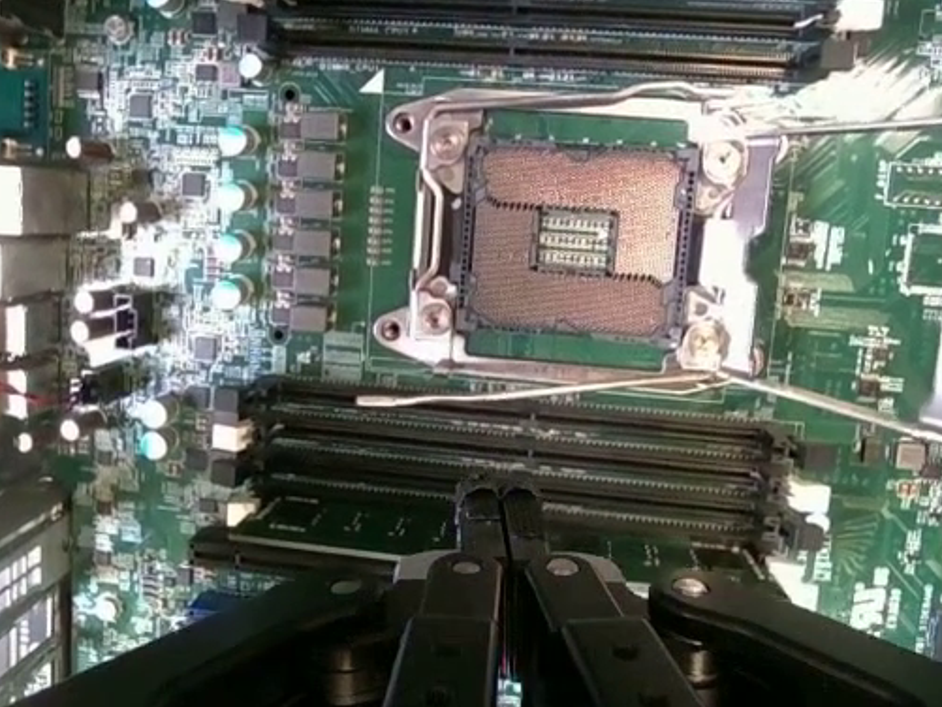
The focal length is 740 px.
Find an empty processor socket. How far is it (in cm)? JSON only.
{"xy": [570, 241], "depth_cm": 19.4}
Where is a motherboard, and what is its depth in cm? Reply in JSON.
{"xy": [897, 256], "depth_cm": 18.6}
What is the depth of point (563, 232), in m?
0.195
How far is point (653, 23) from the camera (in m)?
0.184
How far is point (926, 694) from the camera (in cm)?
7.4
